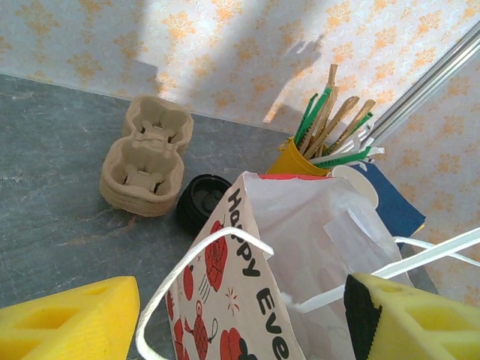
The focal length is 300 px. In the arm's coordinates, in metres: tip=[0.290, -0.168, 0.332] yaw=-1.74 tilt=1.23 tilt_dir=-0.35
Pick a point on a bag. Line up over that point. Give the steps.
Bag: at (229, 314)
Spot straight below the gripper: below the image
Gap right in the image ≈ 0.053 m
Gap up in the image ≈ 0.035 m
Image right, in the arm's axes = (cos(yaw), sin(yaw)) = (cos(-1.74), sin(-1.74)) = (-0.168, -0.986)
Image up, in the arm's axes = (-sin(yaw), cos(yaw)) = (0.986, -0.168)
Move = gap right · image right + gap up · image up = 0.053 · (-0.168, -0.986) + 0.035 · (0.986, -0.168) = (0.026, -0.058) m
Goal = tip + move = (0.290, -0.168) + (0.026, -0.058) = (0.316, -0.226) m
Distance to move = √(0.026² + (-0.058)²) = 0.064 m
Lined up before moving (within 0.02 m)? 0.064 ≥ 0.02, so no
